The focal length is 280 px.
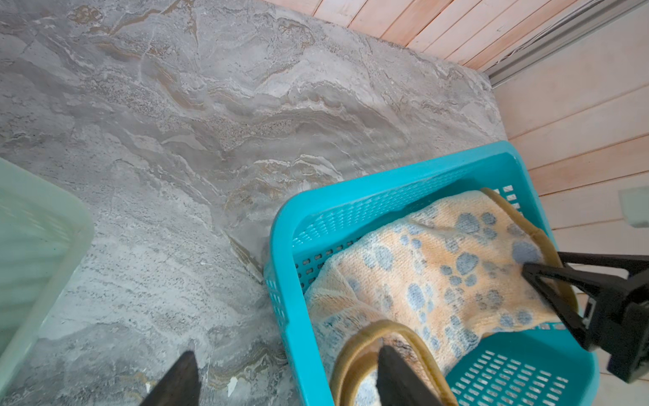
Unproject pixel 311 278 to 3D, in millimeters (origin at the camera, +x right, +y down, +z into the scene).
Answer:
(-15, 69, 279)

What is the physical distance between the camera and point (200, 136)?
24.9 centimetres

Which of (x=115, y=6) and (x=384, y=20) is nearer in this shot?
(x=115, y=6)

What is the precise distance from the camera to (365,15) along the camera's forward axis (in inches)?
16.53

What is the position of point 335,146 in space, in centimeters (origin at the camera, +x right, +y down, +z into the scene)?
(1.1, -6.3, 34.6)

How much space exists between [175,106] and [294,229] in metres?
0.17

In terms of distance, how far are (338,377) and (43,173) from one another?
24.3cm

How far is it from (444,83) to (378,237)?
0.36m

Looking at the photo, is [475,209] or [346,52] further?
[346,52]

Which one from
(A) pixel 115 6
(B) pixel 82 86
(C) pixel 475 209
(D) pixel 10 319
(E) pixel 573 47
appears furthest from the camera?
(E) pixel 573 47

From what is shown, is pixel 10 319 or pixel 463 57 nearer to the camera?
pixel 10 319

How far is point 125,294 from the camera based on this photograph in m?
0.19

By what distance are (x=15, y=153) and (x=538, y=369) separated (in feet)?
1.70

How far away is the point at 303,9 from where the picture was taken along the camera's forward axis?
0.38 meters

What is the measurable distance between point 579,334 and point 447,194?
0.553 ft

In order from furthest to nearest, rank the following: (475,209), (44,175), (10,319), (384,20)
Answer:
(384,20) > (475,209) > (44,175) > (10,319)

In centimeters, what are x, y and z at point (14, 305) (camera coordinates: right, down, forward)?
(-19.2, 5.9, 15.2)

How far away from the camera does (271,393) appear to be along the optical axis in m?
0.24

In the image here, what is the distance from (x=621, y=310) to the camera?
0.853 feet

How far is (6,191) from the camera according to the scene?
0.11 meters

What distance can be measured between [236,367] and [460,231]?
10.77 inches

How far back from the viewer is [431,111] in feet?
1.60

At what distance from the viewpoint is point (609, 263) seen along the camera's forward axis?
0.31 m
